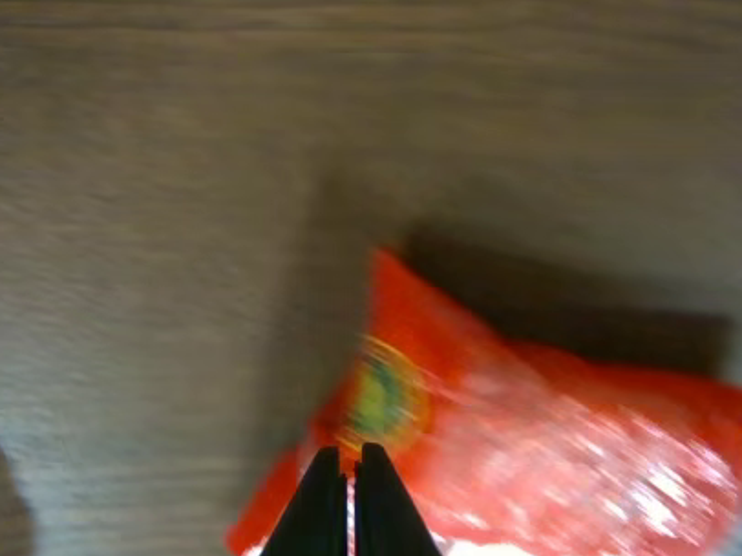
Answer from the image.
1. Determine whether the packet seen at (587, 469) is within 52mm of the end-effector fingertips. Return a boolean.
False
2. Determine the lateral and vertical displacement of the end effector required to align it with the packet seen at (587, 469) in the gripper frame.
Right: 64mm / down: 48mm
